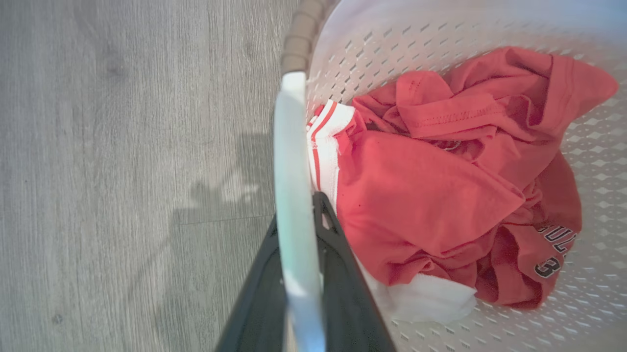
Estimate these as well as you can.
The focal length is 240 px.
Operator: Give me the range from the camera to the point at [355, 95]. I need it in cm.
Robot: About 18.4 centimetres
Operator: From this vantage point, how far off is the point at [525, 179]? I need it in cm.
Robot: About 18.2 centimetres
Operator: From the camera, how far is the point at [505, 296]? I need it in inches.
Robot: About 7.1 inches
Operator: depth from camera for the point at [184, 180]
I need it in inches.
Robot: About 9.5 inches
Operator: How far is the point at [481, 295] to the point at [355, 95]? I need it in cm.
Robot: About 18.9 centimetres
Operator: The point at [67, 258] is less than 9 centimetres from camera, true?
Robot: No
